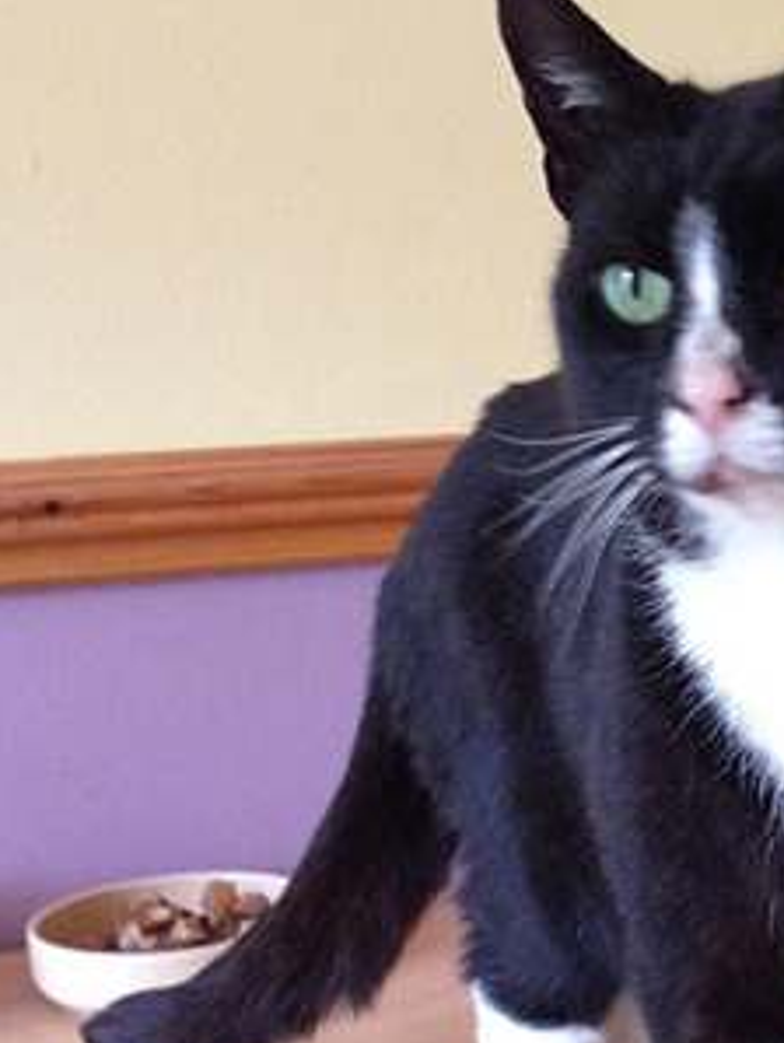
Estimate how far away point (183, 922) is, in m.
1.18
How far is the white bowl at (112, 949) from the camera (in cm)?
115.1
